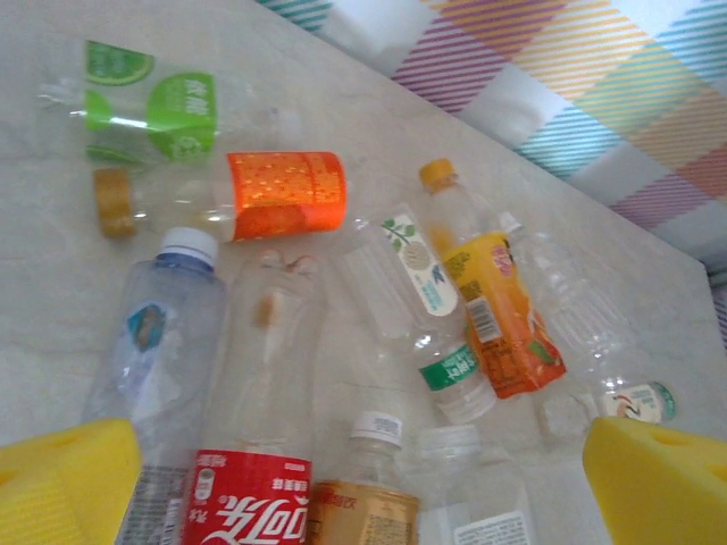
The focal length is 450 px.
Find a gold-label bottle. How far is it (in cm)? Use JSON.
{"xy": [364, 501], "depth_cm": 23.1}
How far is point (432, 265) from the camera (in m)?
0.316
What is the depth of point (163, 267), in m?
0.241
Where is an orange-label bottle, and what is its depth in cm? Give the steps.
Position in the image: (283, 193)
Edges: (233, 196), (345, 188)
Size in the image = sqrt((345 - 233)**2 + (196 - 188)**2) = 112 px
True size ~ 7.4 cm
Distance from the camera = focal length * true size / size in the image = 450 * 7.4 / 112 = 29.7 cm
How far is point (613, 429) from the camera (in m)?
0.084
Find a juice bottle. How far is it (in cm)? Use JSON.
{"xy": [501, 312], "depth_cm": 34.1}
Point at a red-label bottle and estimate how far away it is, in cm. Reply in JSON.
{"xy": [244, 501], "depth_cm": 20.4}
